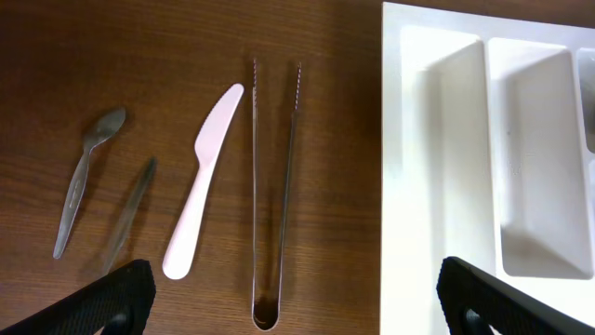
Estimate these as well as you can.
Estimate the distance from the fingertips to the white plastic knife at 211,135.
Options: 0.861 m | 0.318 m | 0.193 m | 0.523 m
0.193 m
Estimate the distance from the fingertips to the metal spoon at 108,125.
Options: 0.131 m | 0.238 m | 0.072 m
0.238 m
